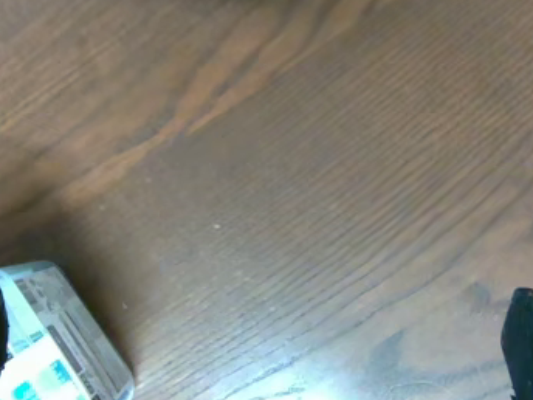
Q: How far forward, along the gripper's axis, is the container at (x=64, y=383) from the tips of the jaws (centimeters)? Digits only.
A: 12.3
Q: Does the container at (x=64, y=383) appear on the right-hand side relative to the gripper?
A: no
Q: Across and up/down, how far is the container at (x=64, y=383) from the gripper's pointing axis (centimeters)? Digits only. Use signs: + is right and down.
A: -10.5, 16.4
